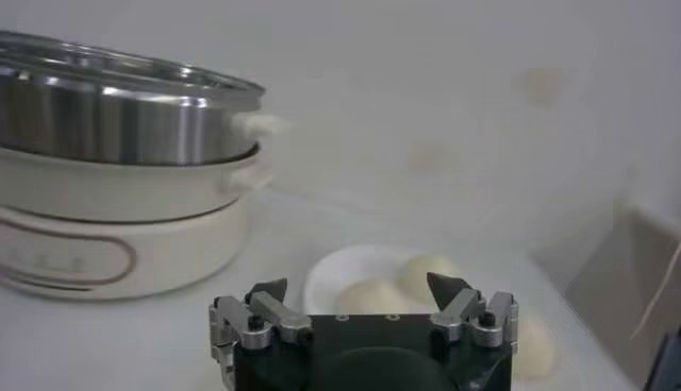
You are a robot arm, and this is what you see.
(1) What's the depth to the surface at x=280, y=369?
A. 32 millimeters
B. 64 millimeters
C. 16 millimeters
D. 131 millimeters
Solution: D.
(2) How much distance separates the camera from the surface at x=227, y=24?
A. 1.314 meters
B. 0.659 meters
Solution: B.
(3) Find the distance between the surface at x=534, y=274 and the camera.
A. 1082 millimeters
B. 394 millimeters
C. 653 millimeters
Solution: C.
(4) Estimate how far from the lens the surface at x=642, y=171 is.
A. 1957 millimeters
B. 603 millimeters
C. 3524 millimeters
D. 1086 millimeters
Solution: B.
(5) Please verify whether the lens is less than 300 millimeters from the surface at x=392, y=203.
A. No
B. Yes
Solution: A.
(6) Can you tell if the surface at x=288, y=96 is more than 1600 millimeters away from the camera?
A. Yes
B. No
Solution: B.
